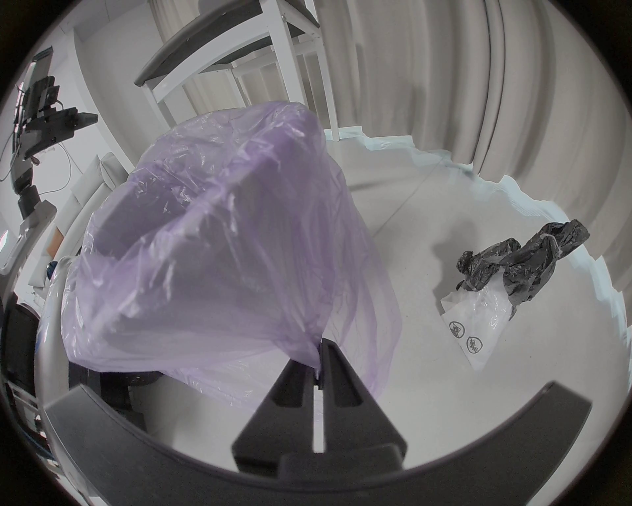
> what is distance of pixel <470, 245> to the camera
It's roughly 0.252m from the lens.
> Now determine: pixel <438, 215> or pixel <456, 171>, which is farther from the camera?
The farther one is pixel <456, 171>.
> Camera-wise, pixel <393, 370> or pixel <459, 159>, which is closer?
Pixel <393, 370> is in front.
> How far off is pixel <395, 212> from whoever took this picture?
It's 0.337m away.
> From this vantage point, how far off is pixel <398, 354>?
Roughly 0.194m.
> Next, the distance between pixel <459, 159> and pixel <470, 245>.
0.269m or so.
